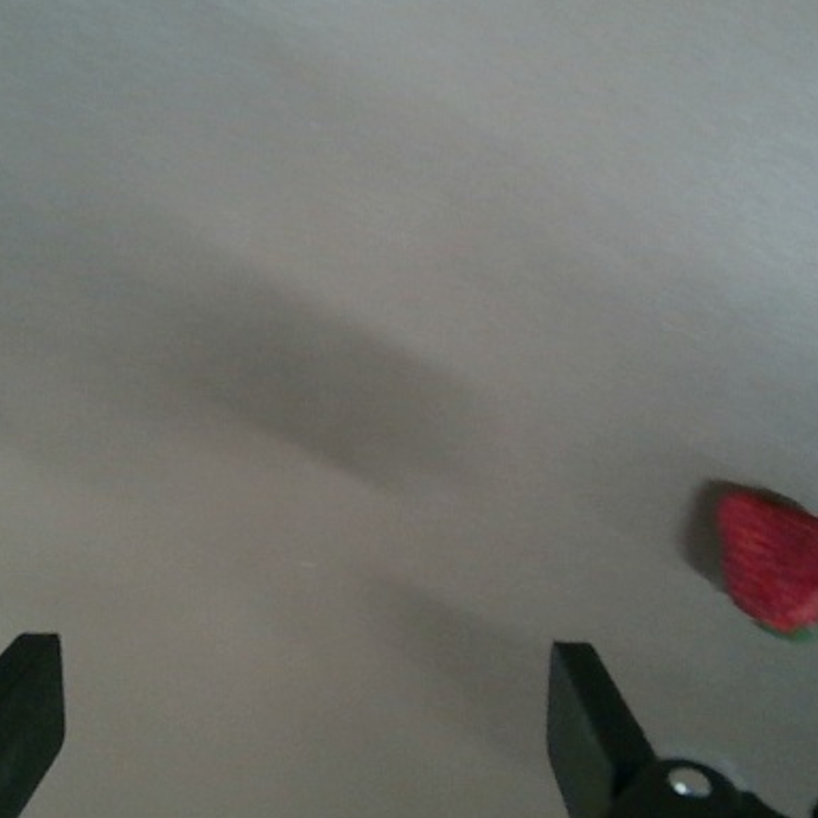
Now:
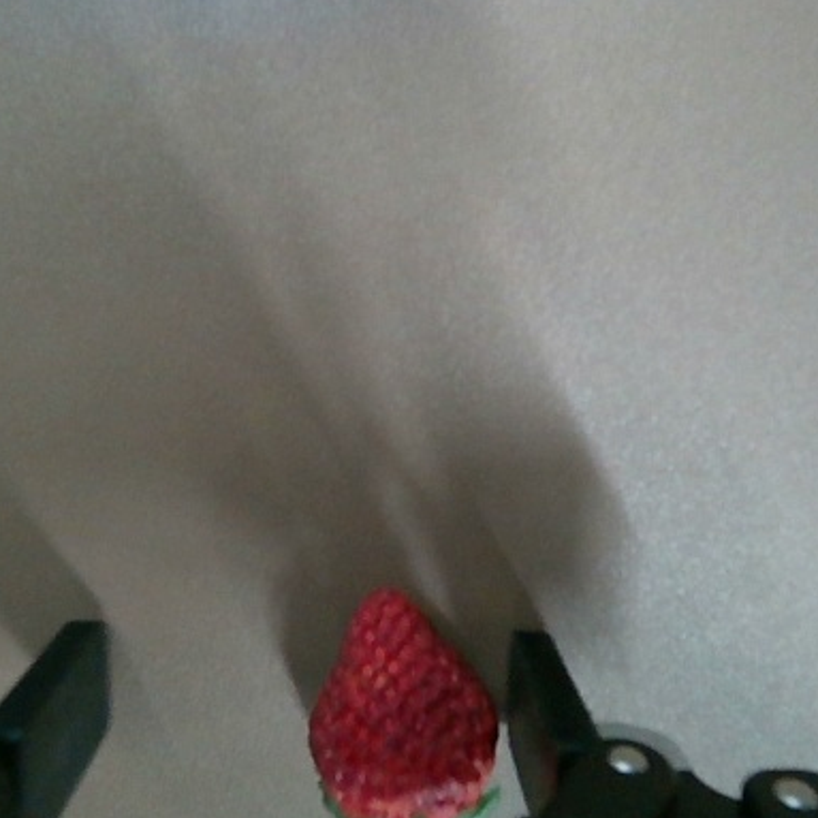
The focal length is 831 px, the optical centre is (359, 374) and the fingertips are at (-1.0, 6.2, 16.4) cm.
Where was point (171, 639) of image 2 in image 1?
[616, 590]
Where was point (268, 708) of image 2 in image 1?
[696, 598]
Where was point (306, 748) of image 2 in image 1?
[733, 606]
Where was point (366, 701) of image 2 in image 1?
[754, 562]
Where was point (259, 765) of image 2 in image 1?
[710, 633]
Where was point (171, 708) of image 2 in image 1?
[638, 627]
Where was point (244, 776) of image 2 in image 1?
[705, 644]
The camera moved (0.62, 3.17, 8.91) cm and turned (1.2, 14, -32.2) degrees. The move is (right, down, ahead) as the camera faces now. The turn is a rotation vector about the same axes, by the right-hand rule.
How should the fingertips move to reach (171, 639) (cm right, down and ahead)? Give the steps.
Match in image 1: (616, 590)
Lens distortion: small
Corrected for the turn = (616, 590) rotated by (-1.2, -14, 32.2) degrees = (262, 649)
Disparity in x = 262 - 171 = 91 px
Pixels from centre = 262 - 359 = -97 px
Depth = (focal length × move right - pixels from centre × move ahead) / disparity = (831 × 0.62 - (-97) × 8.91) / 91 = (515.22 - (-864.27)) / 91 = 1379.49 / 91 = 15.2 cm
Right of the camera = (x - centre x) × depth / focal length = (171 - 359) × 15.2 / 831 = -3.4 cm
Down from the camera = (y - centre y) × depth / focal length = (639 - 374) × 15.2 / 831 = 4.8 cm
Offset = (right, down, depth) - fingertips = (-3.4, 4.8, 15.2) - (-1.0, 6.2, 16.4) = (-2.4, -1.4, -1.2) cm
If I closed now, would that point be between the fingertips? maybe
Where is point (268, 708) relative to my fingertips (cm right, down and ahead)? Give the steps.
Match in image 1: (696, 598)
Lens distortion: small
Corrected for the turn = (696, 598) rotated by (-1.2, -14, 32.2) degrees = (323, 691)
Disparity in x = 323 - 268 = 55 px
Pixels from centre = 323 - 359 = -36 px
Depth = (focal length × move right - pixels from centre × move ahead) / disparity = (831 × 0.62 - (-36) × 8.91) / 55 = (515.22 - (-320.76)) / 55 = 835.98 / 55 = 15.2 cm
Right of the camera = (x - centre x) × depth / focal length = (268 - 359) × 15.2 / 831 = -1.7 cm
Down from the camera = (y - centre y) × depth / focal length = (708 - 374) × 15.2 / 831 = 6.1 cm
Offset = (right, down, depth) - fingertips = (-1.7, 6.1, 15.2) - (-1.0, 6.2, 16.4) = (-0.7, -0.1, -1.2) cm
If I closed now, would that point be between the fingertips? yes
